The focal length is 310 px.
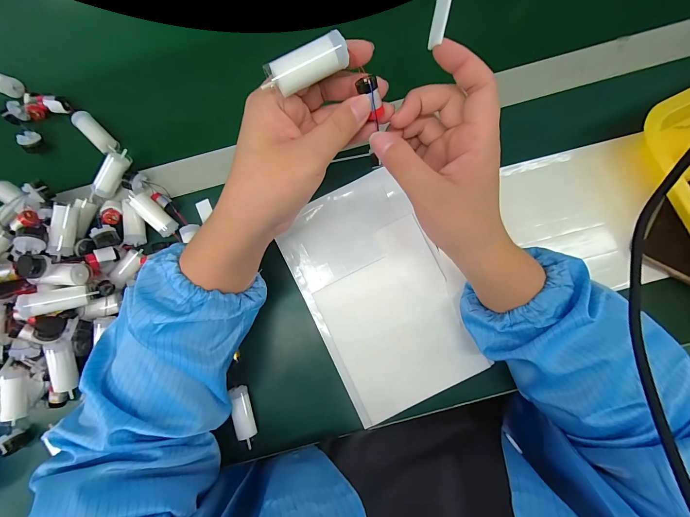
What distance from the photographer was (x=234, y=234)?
21.4 cm

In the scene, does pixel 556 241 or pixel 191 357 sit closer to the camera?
pixel 191 357

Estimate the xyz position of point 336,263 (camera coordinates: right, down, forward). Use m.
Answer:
(-0.010, 0.005, 0.337)

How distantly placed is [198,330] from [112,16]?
722 millimetres

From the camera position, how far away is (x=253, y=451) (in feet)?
1.037

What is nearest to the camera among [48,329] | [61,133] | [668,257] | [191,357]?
[191,357]

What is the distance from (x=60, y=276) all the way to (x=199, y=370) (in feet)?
0.578

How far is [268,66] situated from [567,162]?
324 millimetres

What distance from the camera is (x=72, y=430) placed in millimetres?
234

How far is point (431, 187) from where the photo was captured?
0.229 meters

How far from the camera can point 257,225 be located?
0.220 m

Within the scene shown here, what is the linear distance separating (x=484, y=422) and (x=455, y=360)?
83 millimetres

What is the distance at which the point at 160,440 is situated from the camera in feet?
0.797

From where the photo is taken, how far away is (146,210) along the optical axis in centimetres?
32.4

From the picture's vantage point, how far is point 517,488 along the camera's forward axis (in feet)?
0.739

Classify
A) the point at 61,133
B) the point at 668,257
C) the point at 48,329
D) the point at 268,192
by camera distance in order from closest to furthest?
1. the point at 268,192
2. the point at 48,329
3. the point at 668,257
4. the point at 61,133

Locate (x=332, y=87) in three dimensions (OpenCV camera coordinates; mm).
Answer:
(-9, -126, 232)

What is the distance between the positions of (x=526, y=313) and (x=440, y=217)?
0.346ft

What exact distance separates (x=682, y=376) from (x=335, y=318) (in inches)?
11.23

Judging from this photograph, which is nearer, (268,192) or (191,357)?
(268,192)

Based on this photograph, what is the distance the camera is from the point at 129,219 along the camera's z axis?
1.109 feet

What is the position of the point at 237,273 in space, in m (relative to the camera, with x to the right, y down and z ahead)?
(-0.082, 0.012, 0.240)

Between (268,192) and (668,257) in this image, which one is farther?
(668,257)
